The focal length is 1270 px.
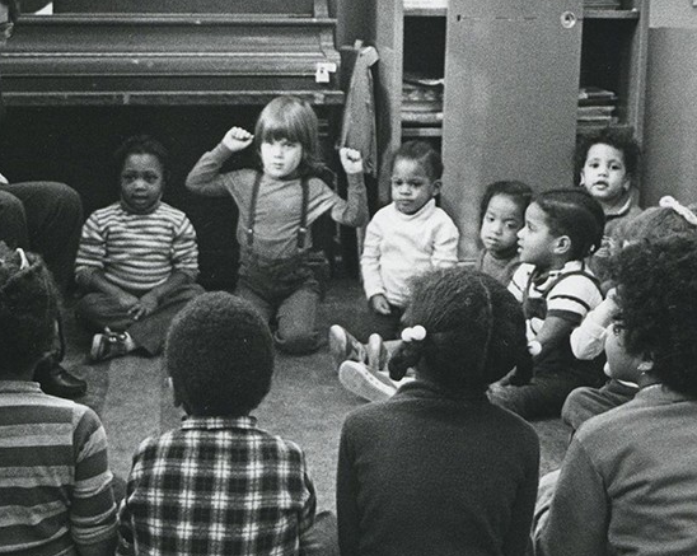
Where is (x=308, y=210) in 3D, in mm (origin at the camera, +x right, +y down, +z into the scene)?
(-126, -212, 3988)

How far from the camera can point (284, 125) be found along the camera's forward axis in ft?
12.9

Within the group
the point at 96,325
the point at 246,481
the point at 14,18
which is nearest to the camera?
the point at 246,481

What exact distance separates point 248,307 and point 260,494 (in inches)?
11.6

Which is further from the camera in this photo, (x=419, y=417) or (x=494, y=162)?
(x=494, y=162)

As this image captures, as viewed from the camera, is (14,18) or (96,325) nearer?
(14,18)

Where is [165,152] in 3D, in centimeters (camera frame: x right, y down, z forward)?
(-62, -43, 430)

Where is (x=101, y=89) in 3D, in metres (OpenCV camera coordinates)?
(-0.79, -0.60, 4.07)

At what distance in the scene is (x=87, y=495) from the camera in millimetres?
1973

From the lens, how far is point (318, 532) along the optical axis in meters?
2.16

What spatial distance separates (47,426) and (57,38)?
2525 millimetres

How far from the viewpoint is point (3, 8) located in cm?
321

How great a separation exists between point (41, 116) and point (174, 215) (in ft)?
2.38

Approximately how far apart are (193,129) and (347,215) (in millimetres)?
773

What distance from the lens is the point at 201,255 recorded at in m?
4.60

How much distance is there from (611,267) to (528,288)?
1.19m

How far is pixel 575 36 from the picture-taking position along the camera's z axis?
4.10 metres

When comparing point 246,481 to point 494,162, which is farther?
point 494,162

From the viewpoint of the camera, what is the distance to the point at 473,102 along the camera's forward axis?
4.13m

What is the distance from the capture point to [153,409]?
10.7 feet

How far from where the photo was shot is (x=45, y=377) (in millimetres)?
3241

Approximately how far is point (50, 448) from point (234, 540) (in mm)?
315

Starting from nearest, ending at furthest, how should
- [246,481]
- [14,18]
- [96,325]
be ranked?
[246,481]
[14,18]
[96,325]
